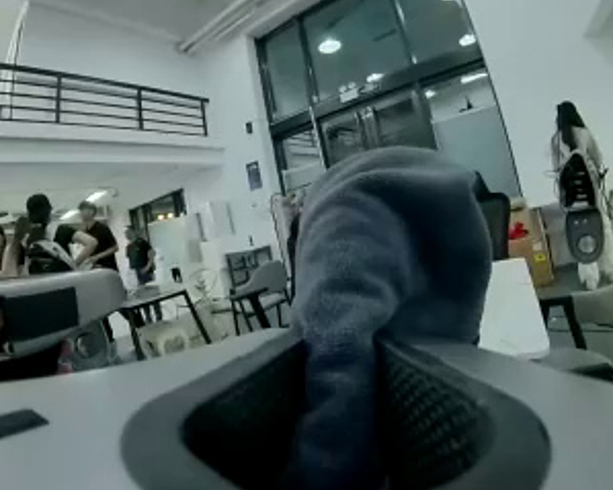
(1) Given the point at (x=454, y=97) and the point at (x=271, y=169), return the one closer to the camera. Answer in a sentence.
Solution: That would be the point at (x=454, y=97).
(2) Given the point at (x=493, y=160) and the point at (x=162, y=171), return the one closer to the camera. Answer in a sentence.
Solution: That would be the point at (x=493, y=160).
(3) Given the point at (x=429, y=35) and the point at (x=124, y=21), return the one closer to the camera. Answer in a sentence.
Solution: That would be the point at (x=429, y=35).
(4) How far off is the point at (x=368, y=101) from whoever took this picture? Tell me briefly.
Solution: Close to 3.94 metres.
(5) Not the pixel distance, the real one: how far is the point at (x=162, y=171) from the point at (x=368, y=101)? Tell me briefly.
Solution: About 3.72 metres apart.
